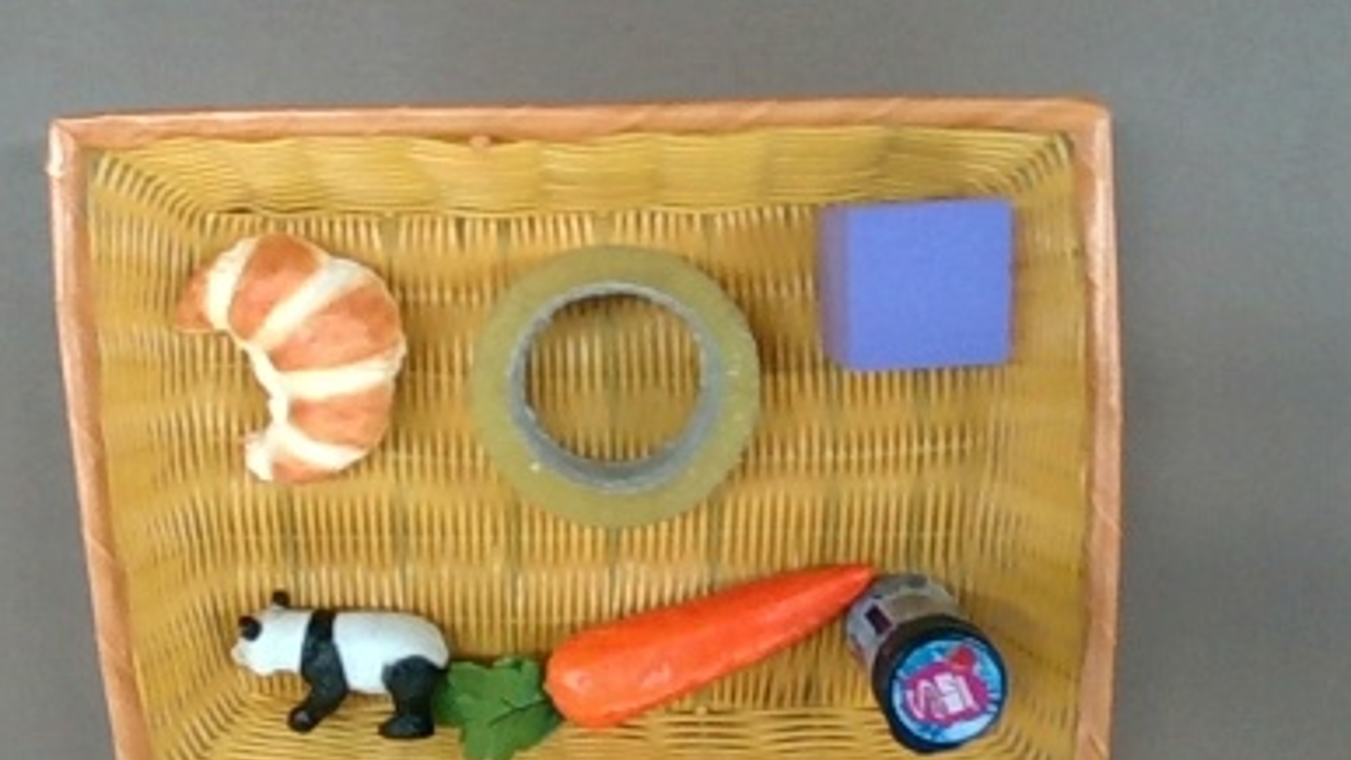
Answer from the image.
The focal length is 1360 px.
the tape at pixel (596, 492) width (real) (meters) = 0.110
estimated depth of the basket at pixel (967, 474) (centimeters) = 57.2
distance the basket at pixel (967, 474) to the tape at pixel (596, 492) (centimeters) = 16.3
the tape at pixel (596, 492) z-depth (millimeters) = 531
